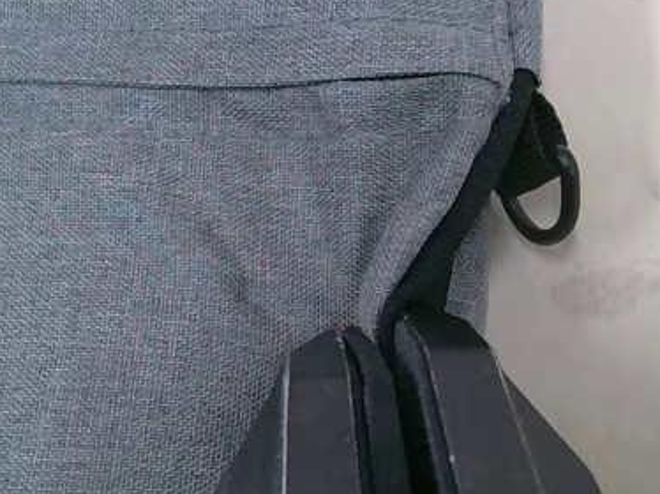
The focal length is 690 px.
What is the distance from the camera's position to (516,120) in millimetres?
99

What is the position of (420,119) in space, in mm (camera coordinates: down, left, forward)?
(-19, -13, 104)

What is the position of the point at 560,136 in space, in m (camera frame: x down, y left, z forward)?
(-0.017, -0.035, 0.107)

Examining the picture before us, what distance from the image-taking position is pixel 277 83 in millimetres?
110

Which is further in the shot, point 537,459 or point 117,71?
point 117,71

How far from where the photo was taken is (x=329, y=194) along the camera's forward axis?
0.342ft

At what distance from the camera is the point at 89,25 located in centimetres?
11.8

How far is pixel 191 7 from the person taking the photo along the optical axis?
0.382ft

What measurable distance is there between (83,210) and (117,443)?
3.7 cm

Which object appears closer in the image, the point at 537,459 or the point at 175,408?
the point at 537,459

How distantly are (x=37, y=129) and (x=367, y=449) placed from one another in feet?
0.260

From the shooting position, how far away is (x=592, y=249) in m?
0.124

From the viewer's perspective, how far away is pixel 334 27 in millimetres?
111

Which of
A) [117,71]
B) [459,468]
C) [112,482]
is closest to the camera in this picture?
[459,468]

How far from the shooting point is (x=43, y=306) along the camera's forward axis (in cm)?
10.1

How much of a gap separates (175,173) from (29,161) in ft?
0.081

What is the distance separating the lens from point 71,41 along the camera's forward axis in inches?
4.63

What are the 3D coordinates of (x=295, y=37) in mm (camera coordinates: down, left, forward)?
(-33, 6, 111)

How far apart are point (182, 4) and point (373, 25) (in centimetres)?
3.3

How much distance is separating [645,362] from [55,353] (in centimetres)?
9.3

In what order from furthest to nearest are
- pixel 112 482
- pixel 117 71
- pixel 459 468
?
1. pixel 117 71
2. pixel 112 482
3. pixel 459 468

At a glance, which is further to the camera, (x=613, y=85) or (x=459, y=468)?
(x=613, y=85)
